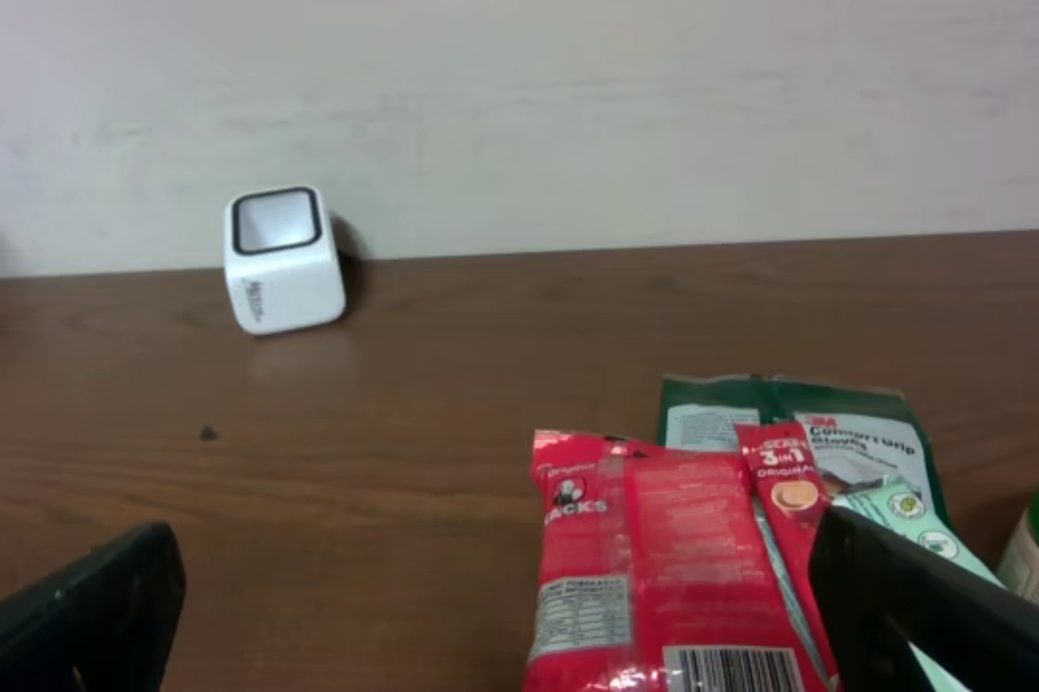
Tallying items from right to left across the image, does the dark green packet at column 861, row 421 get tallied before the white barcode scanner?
Yes
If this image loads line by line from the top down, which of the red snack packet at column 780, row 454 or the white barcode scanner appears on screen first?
The white barcode scanner
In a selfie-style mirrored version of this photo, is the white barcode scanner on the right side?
Yes
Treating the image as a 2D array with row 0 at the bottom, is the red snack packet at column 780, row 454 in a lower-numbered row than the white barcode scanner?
Yes
